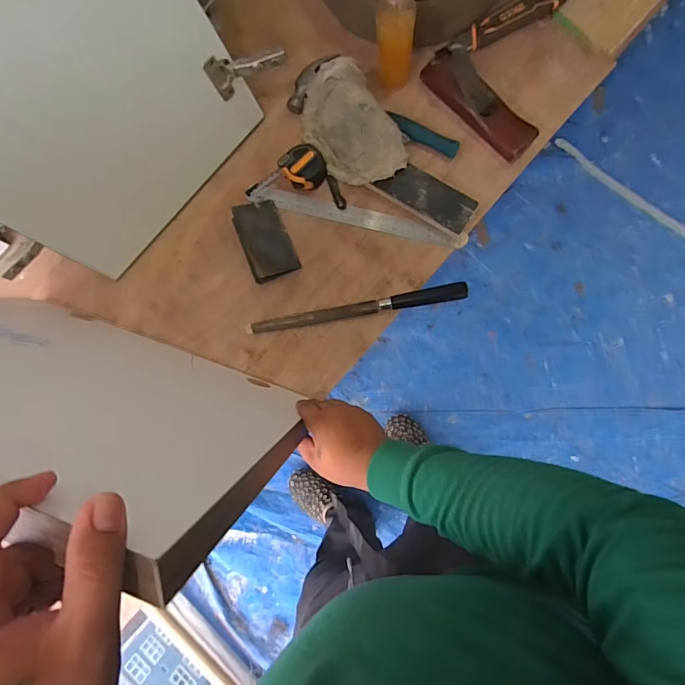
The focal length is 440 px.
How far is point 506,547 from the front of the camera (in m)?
0.348

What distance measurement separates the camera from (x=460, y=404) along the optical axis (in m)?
1.243

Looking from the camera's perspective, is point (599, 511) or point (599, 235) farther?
point (599, 235)

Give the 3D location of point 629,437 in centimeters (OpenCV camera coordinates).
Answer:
(77.4, 25.7, 118.6)

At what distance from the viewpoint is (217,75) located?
1.916 ft

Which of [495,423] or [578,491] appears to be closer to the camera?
[578,491]

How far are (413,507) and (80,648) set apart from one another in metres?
0.296

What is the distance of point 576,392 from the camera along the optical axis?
120.8 centimetres

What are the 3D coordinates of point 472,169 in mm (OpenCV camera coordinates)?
(193, -258, 657)

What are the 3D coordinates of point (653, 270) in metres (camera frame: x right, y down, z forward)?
(0.878, -0.203, 1.244)

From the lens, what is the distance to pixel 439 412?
1247 mm

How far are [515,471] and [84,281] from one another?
2.207 feet

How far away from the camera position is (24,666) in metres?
0.175

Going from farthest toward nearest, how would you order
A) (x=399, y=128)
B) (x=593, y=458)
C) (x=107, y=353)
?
1. (x=593, y=458)
2. (x=399, y=128)
3. (x=107, y=353)

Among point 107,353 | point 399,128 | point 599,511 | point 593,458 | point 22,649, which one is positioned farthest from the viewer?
point 593,458

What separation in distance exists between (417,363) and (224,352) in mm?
717

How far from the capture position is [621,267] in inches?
49.46

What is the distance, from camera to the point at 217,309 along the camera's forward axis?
669 mm

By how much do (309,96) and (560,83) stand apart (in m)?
0.375

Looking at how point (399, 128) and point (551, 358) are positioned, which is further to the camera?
point (551, 358)

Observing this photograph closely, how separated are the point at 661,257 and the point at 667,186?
0.674 feet

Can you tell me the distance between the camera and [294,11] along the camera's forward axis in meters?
0.709

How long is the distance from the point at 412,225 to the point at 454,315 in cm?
64.7
